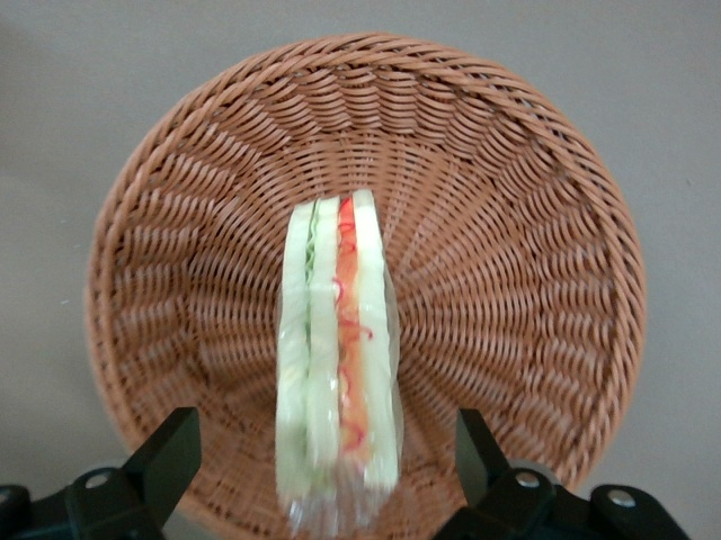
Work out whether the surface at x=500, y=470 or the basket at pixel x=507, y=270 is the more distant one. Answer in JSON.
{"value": "basket at pixel x=507, y=270"}
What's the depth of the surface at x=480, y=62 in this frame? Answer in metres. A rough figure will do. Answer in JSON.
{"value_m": 0.21}
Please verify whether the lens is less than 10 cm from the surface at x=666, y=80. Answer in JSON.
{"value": false}
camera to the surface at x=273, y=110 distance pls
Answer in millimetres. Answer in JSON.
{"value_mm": 233}
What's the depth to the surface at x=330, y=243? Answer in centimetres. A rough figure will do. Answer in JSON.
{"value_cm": 21}
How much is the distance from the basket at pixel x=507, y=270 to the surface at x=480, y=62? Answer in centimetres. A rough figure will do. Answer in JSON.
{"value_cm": 12}
